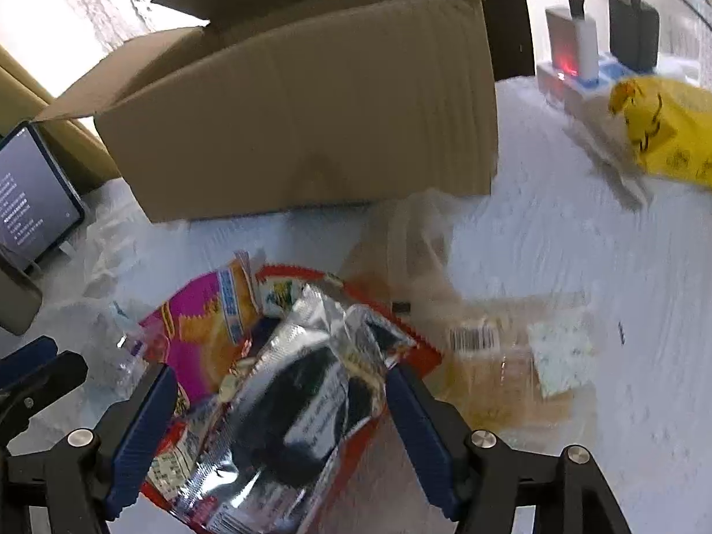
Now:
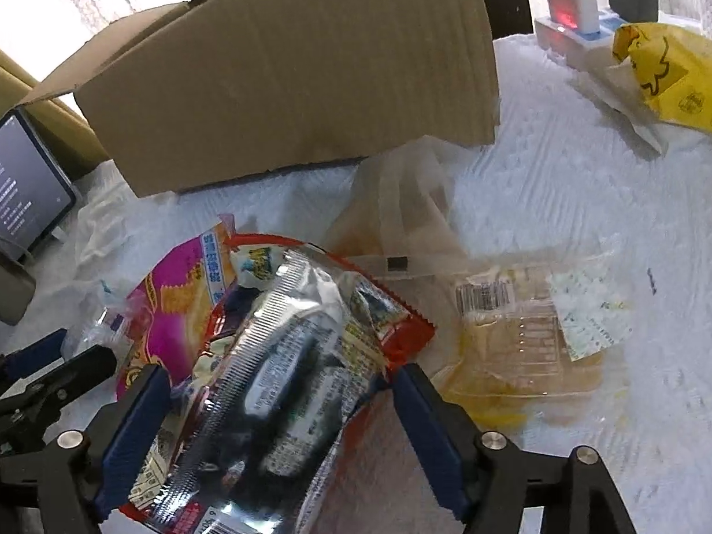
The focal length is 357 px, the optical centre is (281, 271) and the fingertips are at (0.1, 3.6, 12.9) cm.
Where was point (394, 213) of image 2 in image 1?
[400, 261]
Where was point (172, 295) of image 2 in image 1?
[190, 325]
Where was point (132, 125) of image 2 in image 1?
[151, 154]
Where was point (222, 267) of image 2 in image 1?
[238, 302]
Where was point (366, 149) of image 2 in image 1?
[373, 195]
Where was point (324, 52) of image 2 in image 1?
[341, 104]
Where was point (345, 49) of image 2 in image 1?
[360, 103]
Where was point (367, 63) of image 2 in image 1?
[381, 116]
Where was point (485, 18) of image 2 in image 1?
[491, 78]
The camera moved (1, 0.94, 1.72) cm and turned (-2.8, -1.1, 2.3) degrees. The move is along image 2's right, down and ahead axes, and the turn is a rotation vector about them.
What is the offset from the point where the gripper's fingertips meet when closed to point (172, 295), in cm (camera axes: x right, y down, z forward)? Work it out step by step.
Match in image 1: (190, 325)
Lens distortion: small
Corrected for the turn = (190, 325) rotated by (2.8, 1.1, -2.3) degrees = (200, 310)
Shift in x = 200 - 172 = 28 px
Pixels from centre = 200 - 281 = -81 px
Depth = (focal length * move right - pixels from centre * move ahead) / shift = (357 * 1 - (-81) * 1.72) / 28 = (357 - (-139.32)) / 28 = 496.32 / 28 = 17.7 cm
Right of the camera ≈ -5.6 cm
Down from the camera ≈ 1.2 cm
From the fingertips = (right, down, depth) - fingertips = (-5.6, 1.2, 17.7) - (0.1, 3.6, 12.9) = (-5.7, -2.4, 4.8) cm
Is that point where the fingertips would close? no
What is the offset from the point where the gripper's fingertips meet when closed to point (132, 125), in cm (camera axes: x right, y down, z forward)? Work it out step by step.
Match in image 1: (151, 154)
Lens distortion: too large to triangulate
Depth ≈ 21.3 cm
Right of the camera ≈ -10.2 cm
Down from the camera ≈ -9.9 cm
From the fingertips = (right, down, depth) - fingertips = (-10.2, -9.9, 21.3) - (0.1, 3.6, 12.9) = (-10.3, -13.5, 8.4) cm
Is that point where the fingertips would close? no
